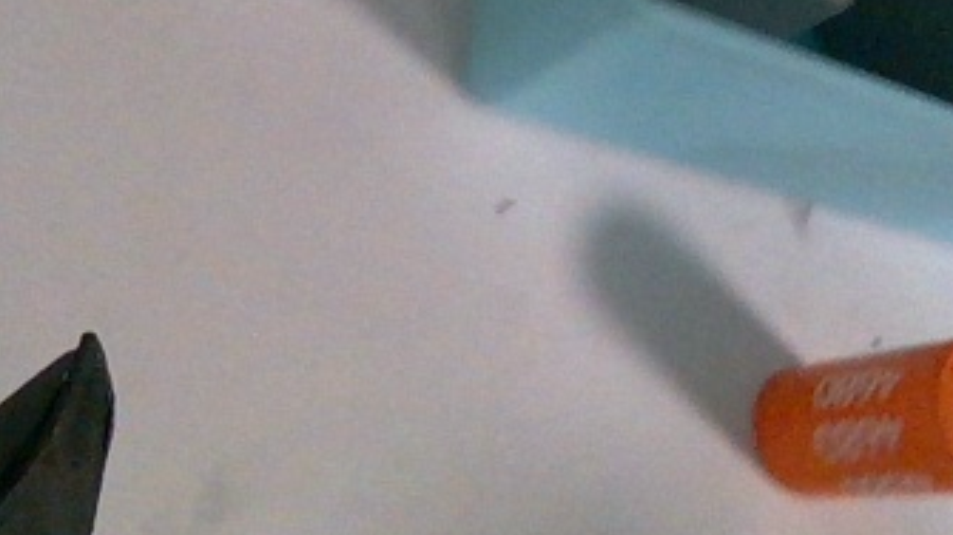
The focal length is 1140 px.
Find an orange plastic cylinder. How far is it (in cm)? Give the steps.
Location: (914, 419)
Endpoints: (892, 354), (898, 491)
Apparent size = √((898 - 892)² + (491 - 354)²) = 137 px
Actual size ≈ 4.0 cm
Distance from the camera = focal length · actual size / apparent size = 1140 · 4.0 / 137 = 33.3 cm
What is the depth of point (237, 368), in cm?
31.1
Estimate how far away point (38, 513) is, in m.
0.09
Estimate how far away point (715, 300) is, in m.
0.40
